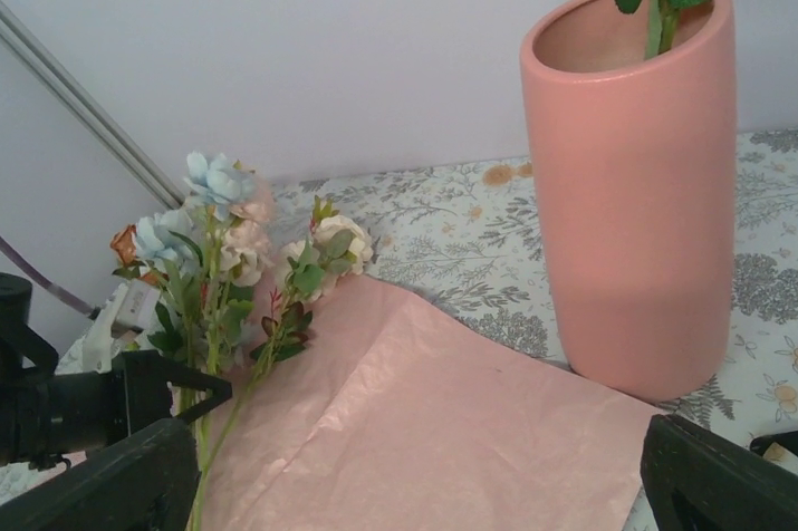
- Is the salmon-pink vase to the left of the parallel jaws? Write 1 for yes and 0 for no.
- 0
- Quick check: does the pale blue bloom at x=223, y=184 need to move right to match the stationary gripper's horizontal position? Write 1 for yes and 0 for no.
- 1
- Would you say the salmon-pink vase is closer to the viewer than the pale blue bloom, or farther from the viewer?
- Closer.
